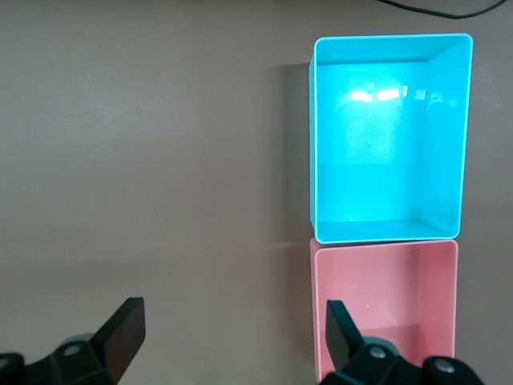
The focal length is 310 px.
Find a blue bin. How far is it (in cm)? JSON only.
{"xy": [389, 95], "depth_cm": 57.1}
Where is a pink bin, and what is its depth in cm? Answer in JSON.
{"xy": [396, 288], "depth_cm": 62.5}
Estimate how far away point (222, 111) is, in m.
0.57
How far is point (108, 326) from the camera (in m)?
0.12
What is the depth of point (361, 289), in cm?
62.4
